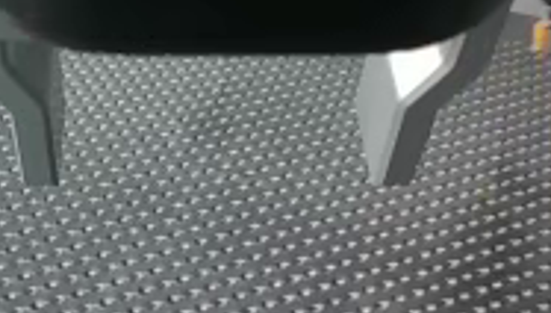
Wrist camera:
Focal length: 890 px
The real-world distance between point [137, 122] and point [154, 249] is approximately 15 cm.
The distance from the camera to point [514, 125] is 81 cm.
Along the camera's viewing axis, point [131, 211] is 66 cm out.
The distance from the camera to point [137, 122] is 75 cm.
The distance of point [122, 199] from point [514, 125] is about 36 cm.
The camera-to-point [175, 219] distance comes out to 66 cm.
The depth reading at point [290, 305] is 60 cm.
